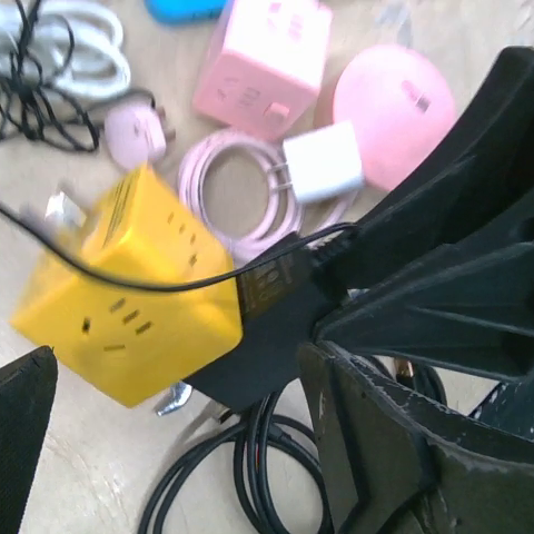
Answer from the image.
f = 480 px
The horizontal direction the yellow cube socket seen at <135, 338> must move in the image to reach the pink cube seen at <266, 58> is right.
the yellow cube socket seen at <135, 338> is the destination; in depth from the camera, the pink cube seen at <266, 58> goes closer
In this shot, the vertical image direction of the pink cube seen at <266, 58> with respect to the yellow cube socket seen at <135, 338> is up.
